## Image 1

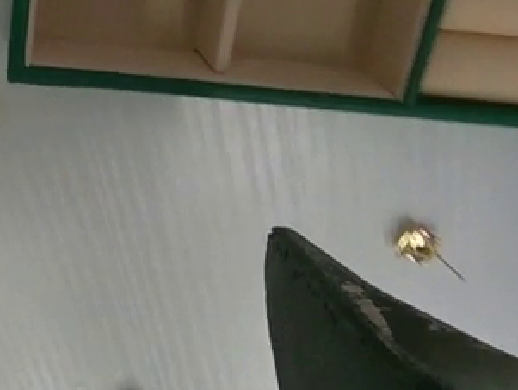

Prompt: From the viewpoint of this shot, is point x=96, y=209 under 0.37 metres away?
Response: Yes.

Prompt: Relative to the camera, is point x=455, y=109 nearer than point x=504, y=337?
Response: Yes.

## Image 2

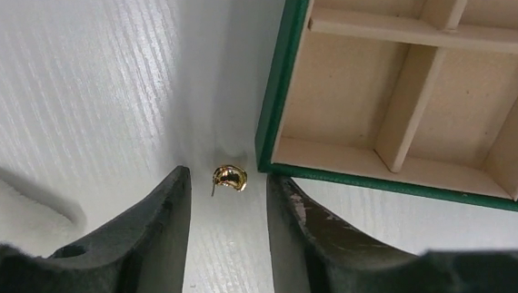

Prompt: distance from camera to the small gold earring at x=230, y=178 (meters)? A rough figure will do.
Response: 0.15 metres.

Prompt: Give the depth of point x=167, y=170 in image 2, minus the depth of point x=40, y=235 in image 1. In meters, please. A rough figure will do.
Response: -0.04 metres.

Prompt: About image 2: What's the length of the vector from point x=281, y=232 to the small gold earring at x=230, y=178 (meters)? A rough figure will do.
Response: 0.05 metres.

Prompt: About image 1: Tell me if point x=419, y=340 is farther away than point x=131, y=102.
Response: No.

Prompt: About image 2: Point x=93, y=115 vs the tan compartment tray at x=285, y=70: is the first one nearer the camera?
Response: No.

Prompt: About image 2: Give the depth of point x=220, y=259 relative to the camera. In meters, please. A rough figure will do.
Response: 0.17 metres.

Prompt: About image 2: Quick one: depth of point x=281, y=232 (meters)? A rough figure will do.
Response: 0.10 metres.

